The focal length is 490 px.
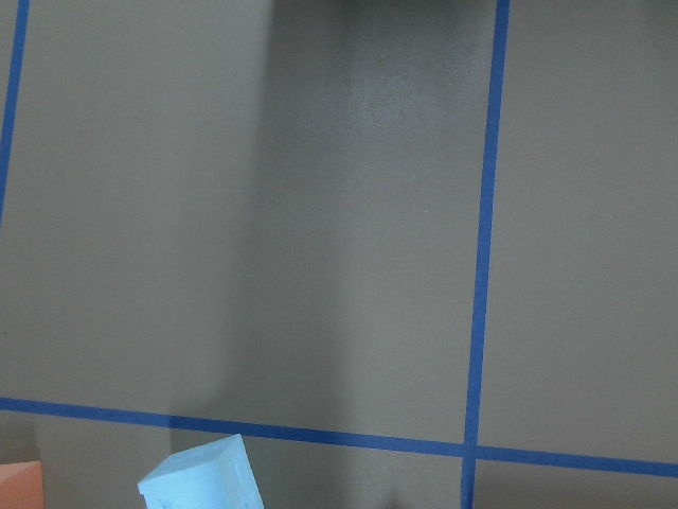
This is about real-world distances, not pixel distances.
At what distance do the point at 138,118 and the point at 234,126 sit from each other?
0.081 m

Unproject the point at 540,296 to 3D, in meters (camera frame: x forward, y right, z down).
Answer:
(0.373, 0.154, 0.033)

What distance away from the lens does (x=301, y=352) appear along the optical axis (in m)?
0.383

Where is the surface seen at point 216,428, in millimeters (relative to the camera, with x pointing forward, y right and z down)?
(385, -97, 139)

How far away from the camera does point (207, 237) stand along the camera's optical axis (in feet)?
1.290

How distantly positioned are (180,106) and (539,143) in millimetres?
289

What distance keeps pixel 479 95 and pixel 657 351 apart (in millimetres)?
236

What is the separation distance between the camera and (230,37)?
401 millimetres

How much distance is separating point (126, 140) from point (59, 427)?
0.784 ft

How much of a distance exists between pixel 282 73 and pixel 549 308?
280mm

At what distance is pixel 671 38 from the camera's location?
377 mm

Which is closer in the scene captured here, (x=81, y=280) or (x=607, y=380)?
(x=607, y=380)

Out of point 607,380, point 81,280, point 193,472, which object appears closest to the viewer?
point 193,472

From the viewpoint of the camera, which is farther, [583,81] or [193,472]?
[583,81]

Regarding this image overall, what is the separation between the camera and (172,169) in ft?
1.306

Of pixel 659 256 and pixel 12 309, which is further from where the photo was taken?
pixel 12 309

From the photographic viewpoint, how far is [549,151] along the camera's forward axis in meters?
0.379

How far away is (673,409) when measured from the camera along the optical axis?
0.363 m

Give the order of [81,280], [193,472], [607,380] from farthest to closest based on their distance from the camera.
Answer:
[81,280] > [607,380] > [193,472]

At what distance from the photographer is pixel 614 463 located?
0.364 metres

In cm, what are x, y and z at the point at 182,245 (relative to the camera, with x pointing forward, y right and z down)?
(39.4, -12.6, -0.6)

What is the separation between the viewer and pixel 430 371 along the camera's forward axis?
1.234 ft

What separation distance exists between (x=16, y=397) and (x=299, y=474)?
0.784ft
